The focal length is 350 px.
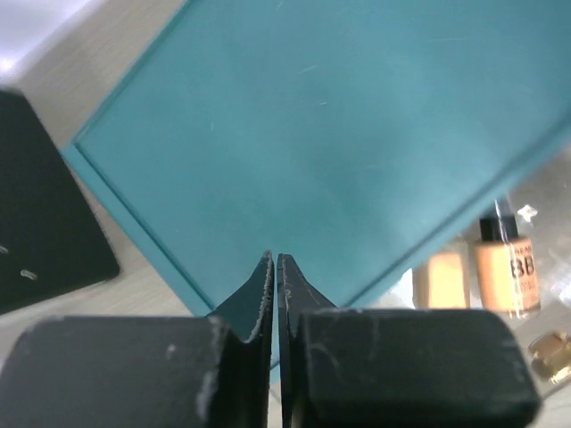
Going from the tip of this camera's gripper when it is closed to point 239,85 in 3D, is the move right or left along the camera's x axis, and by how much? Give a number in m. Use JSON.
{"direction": "left", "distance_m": 0.028}

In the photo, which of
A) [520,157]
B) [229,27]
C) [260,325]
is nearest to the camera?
[260,325]

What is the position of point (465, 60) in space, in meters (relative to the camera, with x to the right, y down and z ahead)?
(0.103, -0.090, 0.200)

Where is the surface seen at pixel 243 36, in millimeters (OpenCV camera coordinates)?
(-28, -118, 228)

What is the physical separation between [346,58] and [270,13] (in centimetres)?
5.8

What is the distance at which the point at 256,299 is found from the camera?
0.312ft

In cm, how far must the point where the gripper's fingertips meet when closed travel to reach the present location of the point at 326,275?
8.3

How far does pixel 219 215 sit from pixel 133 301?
0.923 feet

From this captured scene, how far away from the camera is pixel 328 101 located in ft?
0.717

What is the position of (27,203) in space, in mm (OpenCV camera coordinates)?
(-283, -13, 378)

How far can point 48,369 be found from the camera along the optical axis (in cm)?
3.0

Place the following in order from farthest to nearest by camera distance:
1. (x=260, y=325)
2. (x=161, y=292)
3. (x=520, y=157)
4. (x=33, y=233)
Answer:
(x=161, y=292), (x=33, y=233), (x=520, y=157), (x=260, y=325)

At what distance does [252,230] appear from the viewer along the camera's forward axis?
0.770ft

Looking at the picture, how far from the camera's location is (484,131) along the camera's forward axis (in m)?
0.199

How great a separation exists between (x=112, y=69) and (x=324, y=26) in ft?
1.124

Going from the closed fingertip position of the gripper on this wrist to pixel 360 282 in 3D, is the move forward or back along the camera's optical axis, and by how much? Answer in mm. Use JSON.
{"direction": "forward", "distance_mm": 70}

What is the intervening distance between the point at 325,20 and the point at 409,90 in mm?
68

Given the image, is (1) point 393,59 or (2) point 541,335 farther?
(2) point 541,335

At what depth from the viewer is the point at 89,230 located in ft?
1.433

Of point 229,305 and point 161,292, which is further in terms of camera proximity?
point 161,292

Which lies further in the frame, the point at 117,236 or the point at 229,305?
the point at 117,236

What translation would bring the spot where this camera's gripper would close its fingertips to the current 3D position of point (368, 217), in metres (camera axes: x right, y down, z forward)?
(0.054, -0.017, 0.067)

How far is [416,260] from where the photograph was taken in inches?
8.29

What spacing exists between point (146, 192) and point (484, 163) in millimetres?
221

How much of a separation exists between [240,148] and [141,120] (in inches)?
3.08

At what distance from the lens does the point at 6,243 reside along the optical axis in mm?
335

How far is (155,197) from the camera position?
0.250m
